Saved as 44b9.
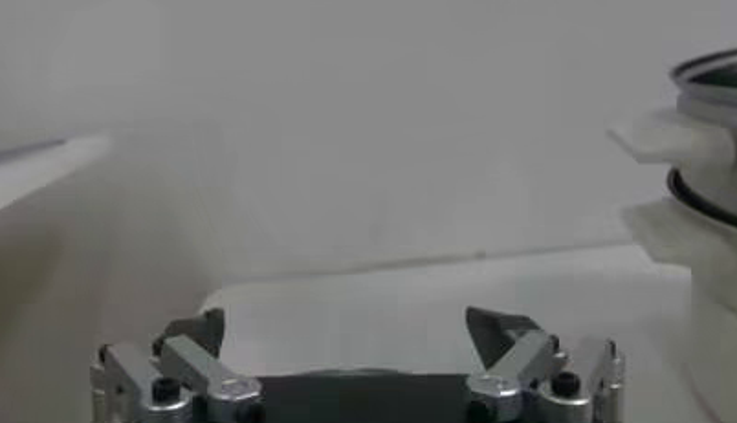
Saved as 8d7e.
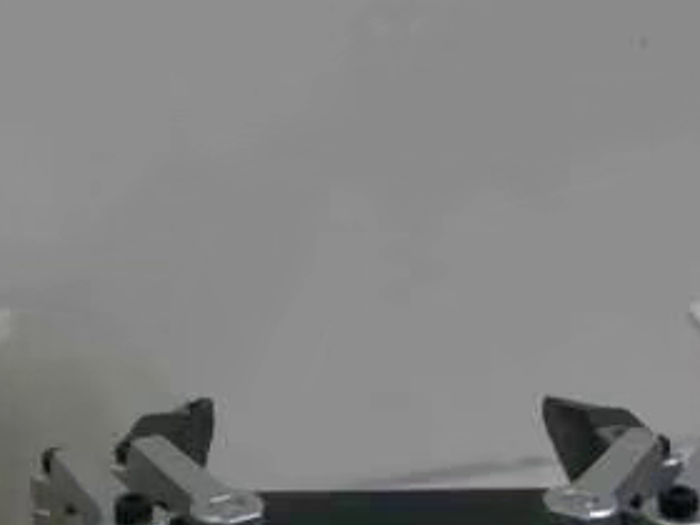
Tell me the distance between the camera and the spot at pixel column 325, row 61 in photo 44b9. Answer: Somewhere near 66.4 centimetres.
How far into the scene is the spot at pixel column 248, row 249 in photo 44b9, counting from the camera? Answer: About 73.3 centimetres from the camera.
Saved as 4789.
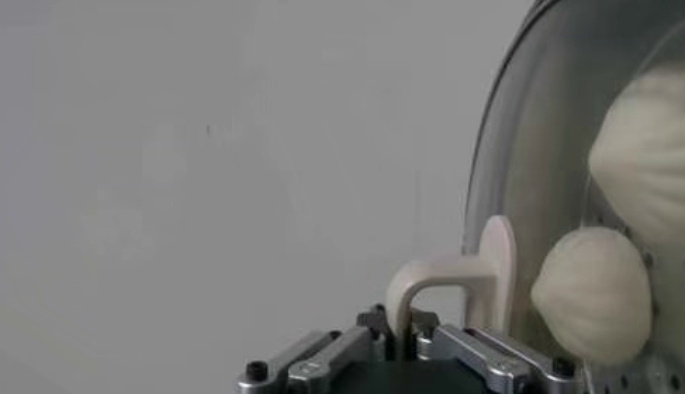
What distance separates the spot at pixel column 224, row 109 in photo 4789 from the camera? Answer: Maybe 48.0 centimetres.
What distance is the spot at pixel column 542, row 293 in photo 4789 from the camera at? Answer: Around 25.4 centimetres.
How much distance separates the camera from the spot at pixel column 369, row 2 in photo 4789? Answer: About 46.3 centimetres.
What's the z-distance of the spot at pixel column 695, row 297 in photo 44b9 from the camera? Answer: That's 41.3 centimetres.
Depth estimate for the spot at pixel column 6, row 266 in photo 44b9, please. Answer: 75.7 centimetres or so.
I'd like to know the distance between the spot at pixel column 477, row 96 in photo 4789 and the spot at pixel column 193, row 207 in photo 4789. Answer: Best guess: 31.6 centimetres.
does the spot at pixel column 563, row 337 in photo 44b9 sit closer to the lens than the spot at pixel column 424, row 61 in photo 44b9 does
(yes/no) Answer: Yes
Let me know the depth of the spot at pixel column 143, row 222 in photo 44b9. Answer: 73.0 centimetres or so.
